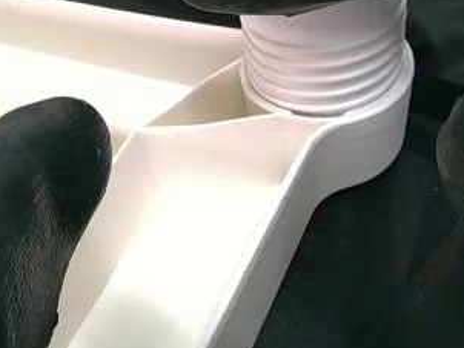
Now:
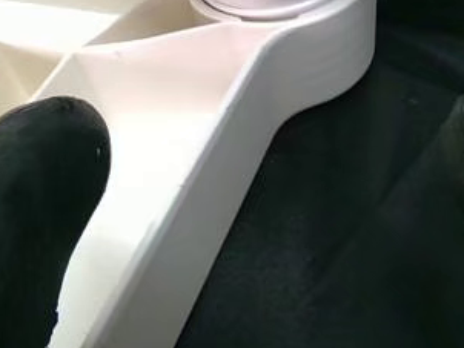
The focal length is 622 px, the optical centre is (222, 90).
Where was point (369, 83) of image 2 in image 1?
[396, 168]
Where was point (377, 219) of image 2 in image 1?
[403, 301]
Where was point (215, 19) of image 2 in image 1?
[267, 109]
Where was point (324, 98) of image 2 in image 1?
[358, 183]
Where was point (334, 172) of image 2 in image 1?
[364, 253]
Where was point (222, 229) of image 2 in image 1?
[264, 301]
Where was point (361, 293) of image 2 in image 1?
out of view
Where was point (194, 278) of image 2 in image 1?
[240, 347]
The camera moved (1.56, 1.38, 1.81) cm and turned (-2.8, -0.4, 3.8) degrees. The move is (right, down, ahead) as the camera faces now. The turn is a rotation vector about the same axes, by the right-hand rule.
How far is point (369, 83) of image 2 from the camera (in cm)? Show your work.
Match in image 1: (396, 168)
Lens distortion: small
With the camera's turn undone = (396, 168) rotated by (2.8, 0.4, -3.8) degrees = (404, 126)
Disparity in y = 126 - 83 = 43 px
Pixels from centre = 126 - 90 = 36 px
Depth = (focal length · move down - pixels from centre · move ahead) / disparity = (622 · 1.38 - 36 · 1.81) / 43 = (858.36 - 65.16) / 43 = 793.2 / 43 = 18.4 cm
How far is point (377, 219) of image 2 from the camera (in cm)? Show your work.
Match in image 1: (403, 301)
Lens distortion: small
With the camera's turn undone = (403, 301) rotated by (2.8, 0.4, -3.8) degrees = (417, 256)
Disparity in x = 417 - 377 = 40 px
Pixels from centre = 417 - 222 = 195 px
Depth = (focal length · move right - pixels from centre · move ahead) / disparity = (622 · 1.56 - 195 · 1.81) / 40 = (970.32 - 352.95) / 40 = 617.37 / 40 = 15.4 cm
